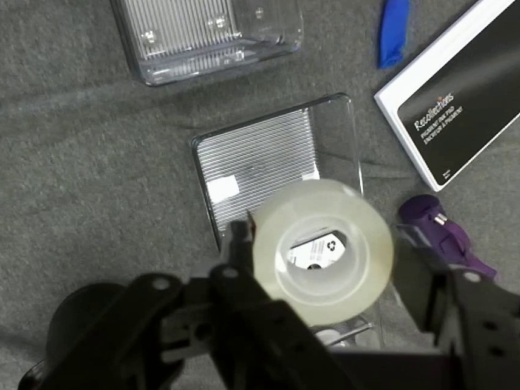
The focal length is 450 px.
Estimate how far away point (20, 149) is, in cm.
32.5
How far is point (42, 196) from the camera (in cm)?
34.0
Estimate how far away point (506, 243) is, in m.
0.530
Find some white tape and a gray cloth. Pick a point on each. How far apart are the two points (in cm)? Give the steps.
White tape: pixel (316, 206), depth ≈ 16.4 cm
Gray cloth: pixel (30, 197), depth ≈ 33.8 cm
Gap across the image ≈ 18.9 cm
Depth gap = 33.8 - 16.4 = 17.4 cm
Total distance = √(gap across the image² + depth gap²) = √(18.9² + 17.4²) = 25.7 cm
